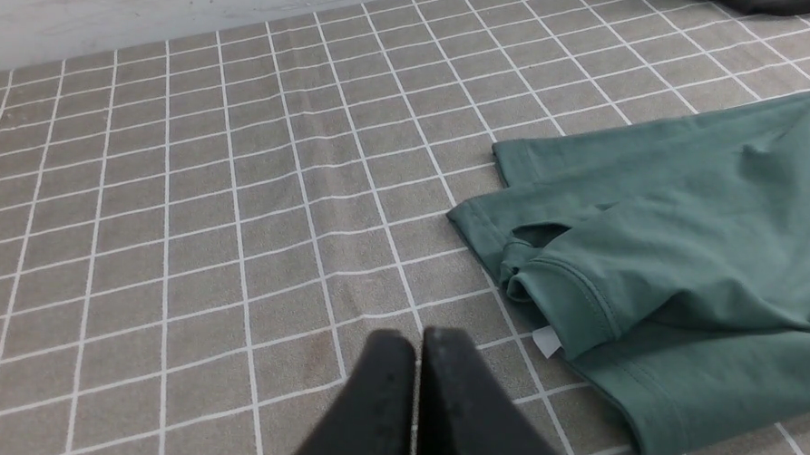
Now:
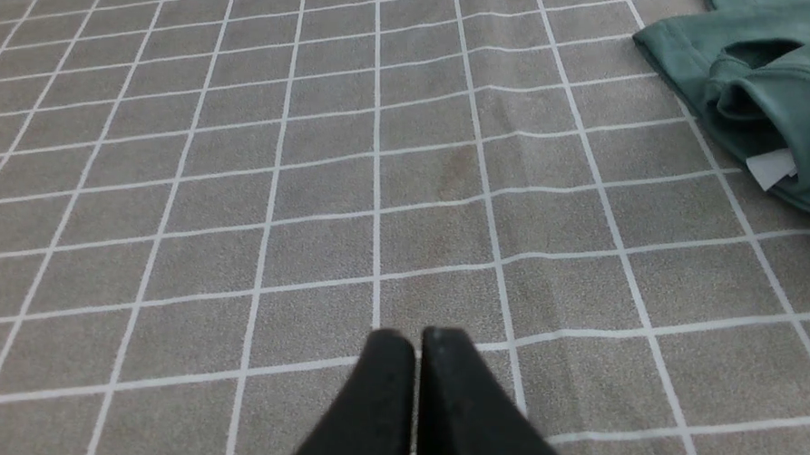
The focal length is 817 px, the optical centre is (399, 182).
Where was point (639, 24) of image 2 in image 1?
[451, 200]
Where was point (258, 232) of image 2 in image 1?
[155, 439]
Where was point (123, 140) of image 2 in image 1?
[19, 357]
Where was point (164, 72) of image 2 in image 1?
[47, 280]
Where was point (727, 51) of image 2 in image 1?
[514, 233]
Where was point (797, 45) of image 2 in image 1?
[564, 229]
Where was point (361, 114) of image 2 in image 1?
[232, 309]
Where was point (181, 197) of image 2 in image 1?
[82, 411]
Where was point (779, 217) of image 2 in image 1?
[561, 374]
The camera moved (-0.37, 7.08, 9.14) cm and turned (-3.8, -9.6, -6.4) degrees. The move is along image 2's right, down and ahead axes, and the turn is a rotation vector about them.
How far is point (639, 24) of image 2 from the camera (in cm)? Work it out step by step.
Match in image 1: (451, 200)
Lens distortion: small
Corrected for the turn = (451, 200) rotated by (3.8, 9.6, 6.4) degrees = (592, 159)
Disparity in y = 159 - 24 = 135 px
Pixels from centre = 159 - 182 = -23 px
Depth = (focal length * move down - pixels from centre * move ahead) / disparity = (817 * 7.08 - (-23) * 9.14) / 135 = (5784.36 - (-210.22)) / 135 = 5994.58 / 135 = 44.4 cm
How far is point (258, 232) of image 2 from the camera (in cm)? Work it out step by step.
Match in image 1: (155, 439)
Lens distortion: small
Corrected for the turn = (155, 439) rotated by (3.8, 9.6, 6.4) degrees = (278, 353)
Disparity in y = 353 - 232 = 121 px
Pixels from centre = 353 - 182 = 171 px
Depth = (focal length * move down - pixels from centre * move ahead) / disparity = (817 * 7.08 - 171 * 9.14) / 121 = (5784.36 - 1562.94) / 121 = 4221.42 / 121 = 34.9 cm
